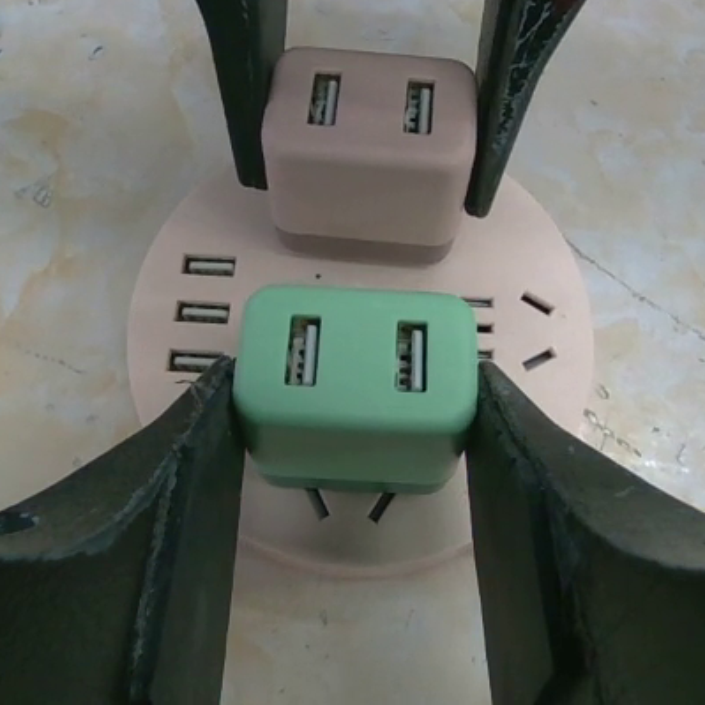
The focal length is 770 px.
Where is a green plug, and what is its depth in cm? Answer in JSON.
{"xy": [357, 364], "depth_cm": 12.4}
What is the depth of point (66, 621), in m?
0.05
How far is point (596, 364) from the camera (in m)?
0.21
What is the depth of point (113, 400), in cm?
20.2
